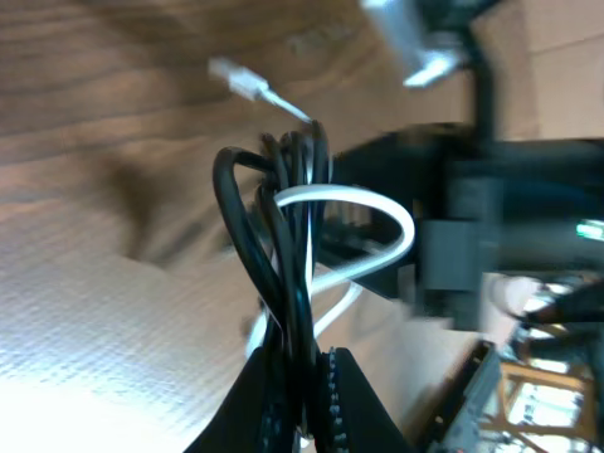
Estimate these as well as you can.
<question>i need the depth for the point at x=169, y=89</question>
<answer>approx. 10.0 inches</answer>
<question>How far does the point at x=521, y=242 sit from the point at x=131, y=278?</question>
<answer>approx. 8.1 inches</answer>
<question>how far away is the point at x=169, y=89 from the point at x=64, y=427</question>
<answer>approx. 7.9 inches</answer>
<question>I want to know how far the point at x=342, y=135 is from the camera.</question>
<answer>approx. 14.3 inches</answer>
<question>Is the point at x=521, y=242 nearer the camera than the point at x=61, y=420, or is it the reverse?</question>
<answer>the point at x=521, y=242</answer>
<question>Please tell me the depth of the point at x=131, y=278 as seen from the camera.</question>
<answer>approx. 9.5 inches</answer>
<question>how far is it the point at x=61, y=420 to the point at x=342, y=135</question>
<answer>approx. 11.3 inches</answer>
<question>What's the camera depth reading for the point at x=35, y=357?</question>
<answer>approx. 8.2 inches</answer>
